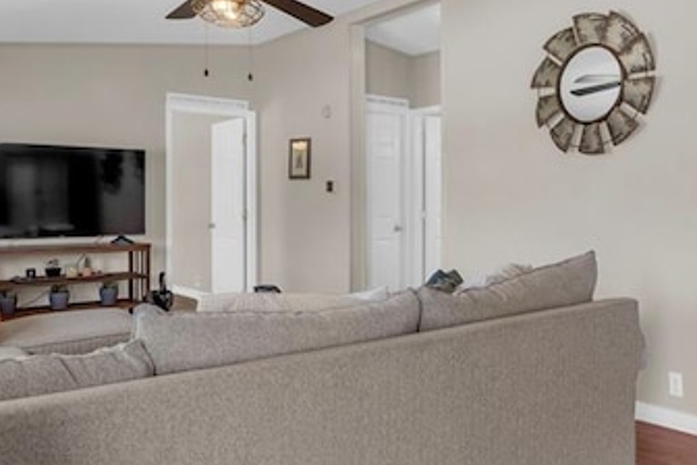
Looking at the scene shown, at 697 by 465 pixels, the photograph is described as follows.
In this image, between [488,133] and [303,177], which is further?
[303,177]

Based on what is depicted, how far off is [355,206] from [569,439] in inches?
135

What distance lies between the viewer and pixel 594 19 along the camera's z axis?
3.34 m

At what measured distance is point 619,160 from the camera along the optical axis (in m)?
3.26

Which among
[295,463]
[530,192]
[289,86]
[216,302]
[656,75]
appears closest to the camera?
[295,463]

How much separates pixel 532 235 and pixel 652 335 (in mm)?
908

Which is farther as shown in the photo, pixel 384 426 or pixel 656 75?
pixel 656 75

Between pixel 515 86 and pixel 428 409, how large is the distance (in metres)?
2.58

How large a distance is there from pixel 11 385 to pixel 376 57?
17.7ft

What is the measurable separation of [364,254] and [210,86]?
7.73 feet

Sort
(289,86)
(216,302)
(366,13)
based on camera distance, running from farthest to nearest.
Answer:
(289,86)
(366,13)
(216,302)

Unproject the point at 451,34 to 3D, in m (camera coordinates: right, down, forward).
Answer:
(0.68, -1.29, 4.21)

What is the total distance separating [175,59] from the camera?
6.37m

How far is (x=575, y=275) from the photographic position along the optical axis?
2.30 metres

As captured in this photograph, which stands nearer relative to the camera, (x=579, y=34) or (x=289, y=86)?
(x=579, y=34)

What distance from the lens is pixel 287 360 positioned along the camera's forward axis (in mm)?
1580

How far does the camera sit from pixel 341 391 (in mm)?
1622

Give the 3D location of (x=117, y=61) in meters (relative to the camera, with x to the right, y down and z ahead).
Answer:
(-2.02, -1.53, 6.16)

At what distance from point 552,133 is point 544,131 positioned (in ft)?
0.25

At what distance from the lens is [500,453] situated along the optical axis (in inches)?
76.4

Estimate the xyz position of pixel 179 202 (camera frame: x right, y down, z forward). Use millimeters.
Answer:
(-1728, -326, 7216)

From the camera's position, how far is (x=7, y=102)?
5.83 m

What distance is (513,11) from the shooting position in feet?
12.5
